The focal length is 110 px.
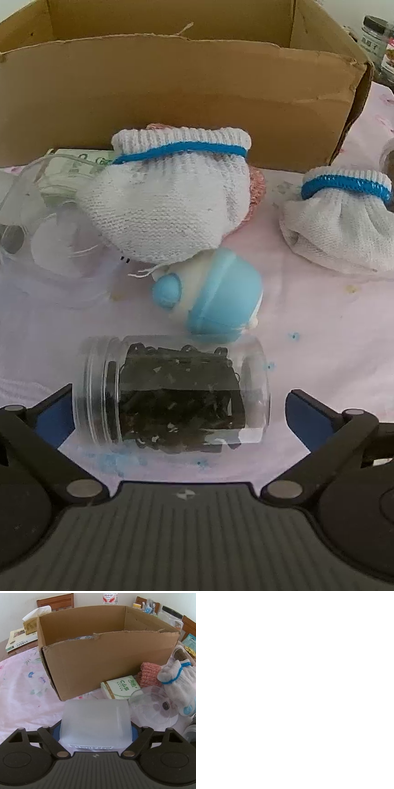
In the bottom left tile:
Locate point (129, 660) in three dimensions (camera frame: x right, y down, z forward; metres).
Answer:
(0.053, -0.052, 0.177)

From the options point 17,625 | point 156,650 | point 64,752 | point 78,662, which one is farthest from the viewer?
point 17,625

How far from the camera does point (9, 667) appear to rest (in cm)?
24.2

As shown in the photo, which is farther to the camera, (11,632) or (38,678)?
(11,632)

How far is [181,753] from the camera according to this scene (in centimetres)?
4.7

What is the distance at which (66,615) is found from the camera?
252 millimetres

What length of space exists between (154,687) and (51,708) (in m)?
0.180

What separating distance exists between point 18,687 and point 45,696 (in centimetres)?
8.2

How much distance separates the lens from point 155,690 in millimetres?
177

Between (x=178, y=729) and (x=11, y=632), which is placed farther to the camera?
(x=11, y=632)

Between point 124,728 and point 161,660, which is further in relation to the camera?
point 161,660

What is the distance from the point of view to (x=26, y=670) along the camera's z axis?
23.6 cm

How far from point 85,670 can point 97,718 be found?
0.067 m

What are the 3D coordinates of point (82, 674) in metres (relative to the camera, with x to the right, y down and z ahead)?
(-0.022, -0.024, 0.157)

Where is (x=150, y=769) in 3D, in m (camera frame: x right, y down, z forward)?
(0.027, 0.040, 0.043)

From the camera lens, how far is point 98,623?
0.315 m

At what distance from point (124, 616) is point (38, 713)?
39.1 centimetres

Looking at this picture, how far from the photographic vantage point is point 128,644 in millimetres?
146

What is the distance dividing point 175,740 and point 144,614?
1.098 feet

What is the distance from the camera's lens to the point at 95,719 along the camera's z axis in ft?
0.413

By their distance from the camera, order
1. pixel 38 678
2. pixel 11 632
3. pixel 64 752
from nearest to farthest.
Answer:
pixel 64 752
pixel 38 678
pixel 11 632

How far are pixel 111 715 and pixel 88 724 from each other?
0.095 feet

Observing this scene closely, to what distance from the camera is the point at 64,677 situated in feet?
0.478
